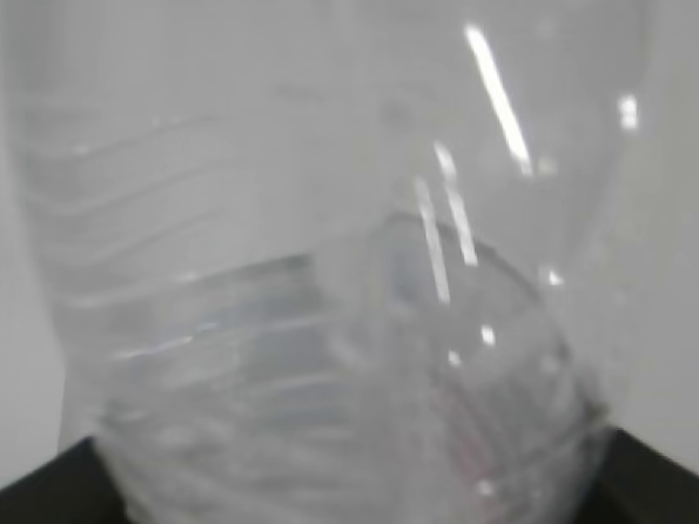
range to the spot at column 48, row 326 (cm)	40.1
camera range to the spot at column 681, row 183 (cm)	32.4
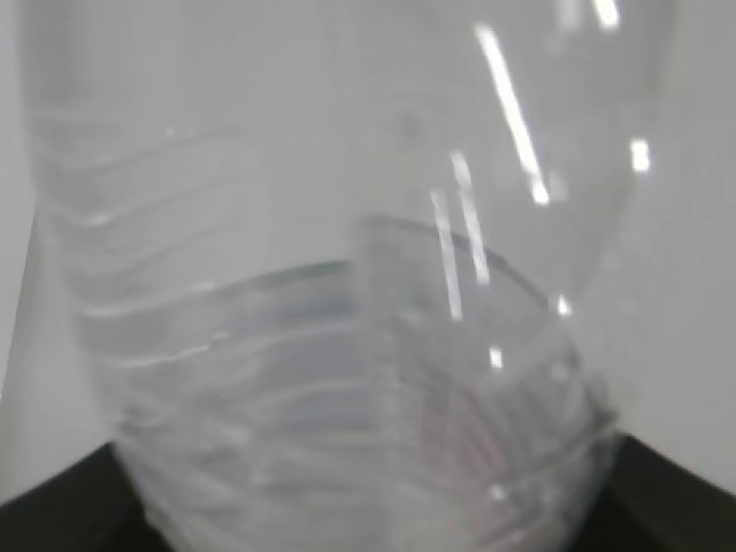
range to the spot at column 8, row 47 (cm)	41.6
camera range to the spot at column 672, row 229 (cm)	35.2
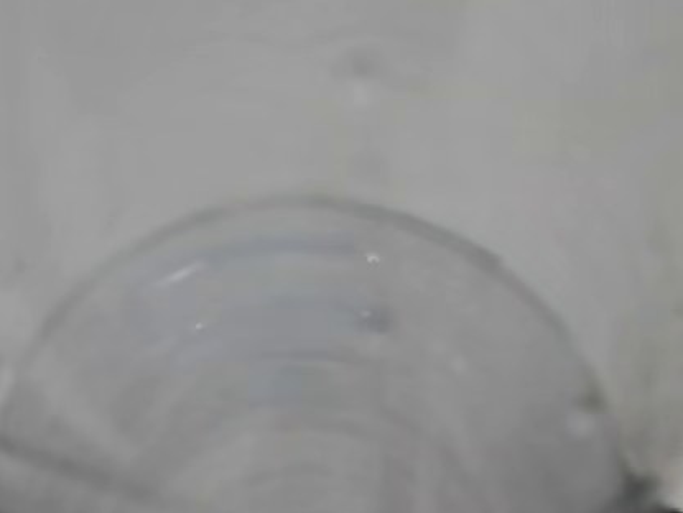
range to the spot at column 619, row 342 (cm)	36.7
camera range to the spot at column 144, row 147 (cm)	32.7
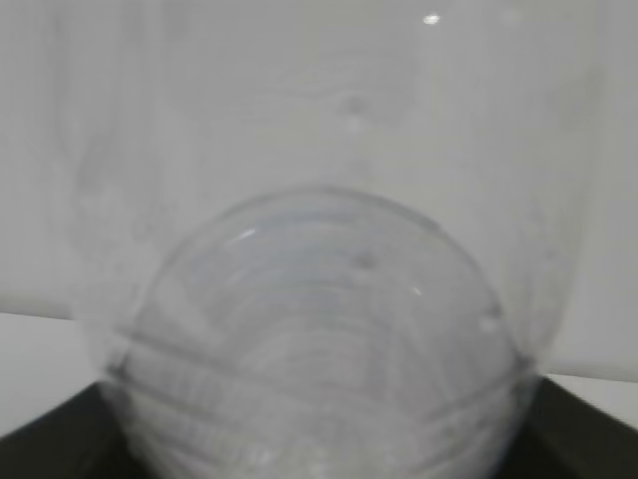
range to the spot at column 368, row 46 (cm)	28.6
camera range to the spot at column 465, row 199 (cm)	31.8
